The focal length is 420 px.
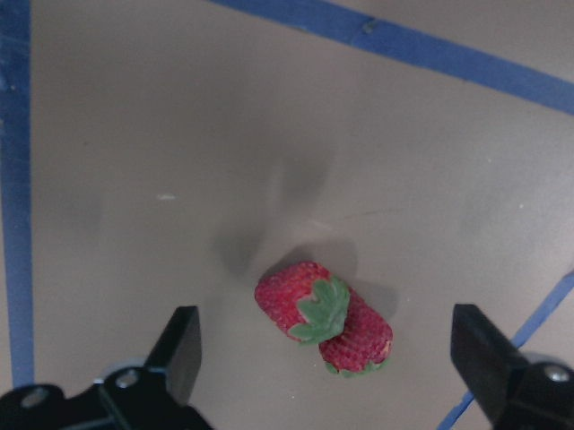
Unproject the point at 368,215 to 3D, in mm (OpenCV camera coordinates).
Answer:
(29, 1, 167)

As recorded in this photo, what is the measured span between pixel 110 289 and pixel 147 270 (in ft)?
0.063

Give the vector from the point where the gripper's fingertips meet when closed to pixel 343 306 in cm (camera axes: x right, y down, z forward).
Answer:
(0.7, -0.3, 0.1)

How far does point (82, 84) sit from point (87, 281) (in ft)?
0.268

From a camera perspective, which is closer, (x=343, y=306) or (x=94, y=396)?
(x=94, y=396)

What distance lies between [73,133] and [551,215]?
0.615 ft

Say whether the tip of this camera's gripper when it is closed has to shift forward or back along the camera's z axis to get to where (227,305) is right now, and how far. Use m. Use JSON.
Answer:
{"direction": "forward", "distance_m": 0.027}

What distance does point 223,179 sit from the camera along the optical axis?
0.152 meters

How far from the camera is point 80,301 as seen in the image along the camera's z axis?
176mm

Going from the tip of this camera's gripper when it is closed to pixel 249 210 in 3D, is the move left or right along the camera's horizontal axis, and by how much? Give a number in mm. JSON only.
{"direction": "left", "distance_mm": 29}

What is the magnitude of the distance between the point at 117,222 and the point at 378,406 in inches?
7.00

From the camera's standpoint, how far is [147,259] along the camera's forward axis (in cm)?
16.8

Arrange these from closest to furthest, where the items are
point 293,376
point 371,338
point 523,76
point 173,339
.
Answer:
point 173,339 < point 523,76 < point 371,338 < point 293,376

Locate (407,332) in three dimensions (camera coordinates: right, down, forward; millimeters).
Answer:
(56, 59, 209)

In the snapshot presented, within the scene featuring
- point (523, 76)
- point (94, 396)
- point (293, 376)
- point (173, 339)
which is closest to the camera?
point (94, 396)

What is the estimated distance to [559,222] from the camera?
180 mm

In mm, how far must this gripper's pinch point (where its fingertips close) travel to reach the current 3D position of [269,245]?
35

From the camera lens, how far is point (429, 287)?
0.192m

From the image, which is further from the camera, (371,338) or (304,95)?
(371,338)

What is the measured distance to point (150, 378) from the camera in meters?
0.103

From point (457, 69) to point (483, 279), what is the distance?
0.101m

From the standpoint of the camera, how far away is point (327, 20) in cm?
12.7

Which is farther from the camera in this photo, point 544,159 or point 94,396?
point 544,159

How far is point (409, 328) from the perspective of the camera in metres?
0.207

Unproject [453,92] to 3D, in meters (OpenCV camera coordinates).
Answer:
(0.054, -0.041, 0.143)

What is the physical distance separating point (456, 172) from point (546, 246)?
0.212 feet

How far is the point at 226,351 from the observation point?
20.3 cm
